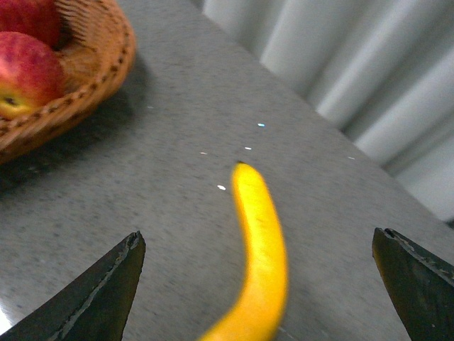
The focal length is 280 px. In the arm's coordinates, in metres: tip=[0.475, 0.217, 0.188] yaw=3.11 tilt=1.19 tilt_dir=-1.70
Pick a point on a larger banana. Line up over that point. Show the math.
Larger banana: at (252, 320)
Spot straight below the gripper: (185, 319)
Offset right in the picture ≈ 0.045 m
Offset up in the picture ≈ -0.004 m
Picture right, in the arm's axes = (cos(yaw), sin(yaw)) = (cos(3.11), sin(3.11)) = (-1.000, 0.032)
Picture up, in the arm's axes = (-sin(yaw), cos(yaw)) = (-0.032, -1.000)
Move = offset right · picture right + offset up · picture up = 0.045 · (-1.000, 0.032) + (-0.004) · (-0.032, -1.000) = (-0.045, 0.005) m
New position = tip + move = (0.475, 0.217) + (-0.045, 0.005) = (0.430, 0.222) m
Length of the move = √((-0.045)² + 0.005²) = 0.045 m
Already lined up (within 0.02 m)? 0.045 ≥ 0.02, so no
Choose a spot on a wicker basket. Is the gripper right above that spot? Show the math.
Wicker basket: at (96, 53)
Spot straight below the gripper: (185, 319)
Offset right in the picture ≈ -0.136 m
Offset up in the picture ≈ 0.261 m
Picture right, in the arm's axes = (cos(yaw), sin(yaw)) = (cos(3.11), sin(3.11)) = (-1.000, 0.032)
Picture up, in the arm's axes = (-sin(yaw), cos(yaw)) = (-0.032, -1.000)
Move = offset right · picture right + offset up · picture up = -0.136 · (-1.000, 0.032) + 0.261 · (-0.032, -1.000) = (0.128, -0.265) m
New position = tip + move = (0.475, 0.217) + (0.128, -0.265) = (0.603, -0.048) m
Length of the move = √(0.128² + (-0.265)²) = 0.294 m
Lined up (within 0.02 m)? 0.294 ≥ 0.02, so no
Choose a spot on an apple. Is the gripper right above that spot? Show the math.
Apple: at (32, 74)
Spot straight below the gripper: (185, 319)
Offset right in the picture ≈ -0.150 m
Offset up in the picture ≈ 0.151 m
Picture right, in the arm's axes = (cos(yaw), sin(yaw)) = (cos(3.11), sin(3.11)) = (-1.000, 0.032)
Picture up, in the arm's axes = (-sin(yaw), cos(yaw)) = (-0.032, -1.000)
Move = offset right · picture right + offset up · picture up = -0.150 · (-1.000, 0.032) + 0.151 · (-0.032, -1.000) = (0.145, -0.156) m
New position = tip + move = (0.475, 0.217) + (0.145, -0.156) = (0.620, 0.061) m
Length of the move = √(0.145² + (-0.156)²) = 0.213 m
Lined up (within 0.02 m)? 0.213 ≥ 0.02, so no
